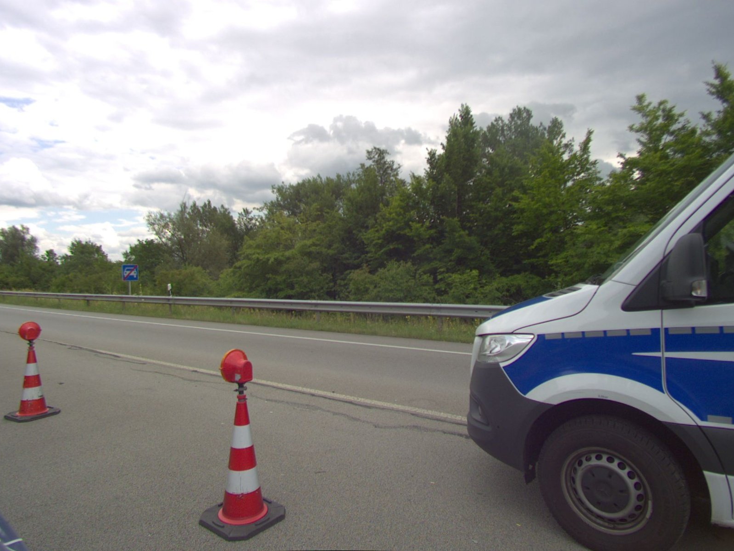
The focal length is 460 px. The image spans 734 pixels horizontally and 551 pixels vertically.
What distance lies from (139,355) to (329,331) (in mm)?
5030

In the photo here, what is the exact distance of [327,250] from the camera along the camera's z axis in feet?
67.6

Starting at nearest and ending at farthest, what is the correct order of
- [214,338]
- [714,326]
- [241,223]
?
[714,326] < [214,338] < [241,223]

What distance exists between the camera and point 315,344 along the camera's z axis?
10.2 m

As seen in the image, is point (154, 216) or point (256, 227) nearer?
point (154, 216)

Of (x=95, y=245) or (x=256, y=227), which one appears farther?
(x=256, y=227)

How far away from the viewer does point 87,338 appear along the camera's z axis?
1178cm

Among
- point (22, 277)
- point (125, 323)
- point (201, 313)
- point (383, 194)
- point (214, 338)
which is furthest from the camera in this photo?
point (22, 277)

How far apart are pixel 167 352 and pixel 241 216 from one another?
71.7m

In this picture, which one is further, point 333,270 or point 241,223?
point 241,223

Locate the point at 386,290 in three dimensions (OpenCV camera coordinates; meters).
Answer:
(0.69, 0.52, 16.13)

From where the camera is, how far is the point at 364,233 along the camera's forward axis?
69.7 ft

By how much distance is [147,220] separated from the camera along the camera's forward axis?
49296 millimetres

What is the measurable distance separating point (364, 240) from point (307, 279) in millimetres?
3531

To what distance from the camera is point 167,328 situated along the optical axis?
1398 cm

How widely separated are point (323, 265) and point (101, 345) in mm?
13940

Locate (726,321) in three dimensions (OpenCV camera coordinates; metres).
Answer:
(1.64, 0.20, 2.20)

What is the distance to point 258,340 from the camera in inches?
436

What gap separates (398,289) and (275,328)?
4.60 m

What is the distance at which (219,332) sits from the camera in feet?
41.9

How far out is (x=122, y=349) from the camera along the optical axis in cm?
963

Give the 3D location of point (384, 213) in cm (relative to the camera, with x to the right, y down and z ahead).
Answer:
(74, -255, 1960)

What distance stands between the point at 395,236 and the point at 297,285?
4.99 metres
